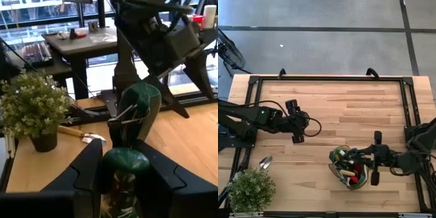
> 1.2 m — is the potted plant located at column 33, row 109 closer than that to the camera? Answer yes or no.
yes
> depth from camera for pixel column 150, row 170
0.075 m
> How much more remote from the camera is pixel column 33, row 45 than pixel column 69, row 136?
0.696 m
> Between pixel column 47, row 62 and the trowel located at column 81, row 133, what's closest to the camera?
the trowel located at column 81, row 133
> Which one is farther, camera-wise: pixel column 217, row 78 or pixel column 201, row 106?
pixel column 217, row 78
> Please compute the straight-line distance between pixel column 217, row 78 and the potted plant located at column 33, row 109.
3.196 m
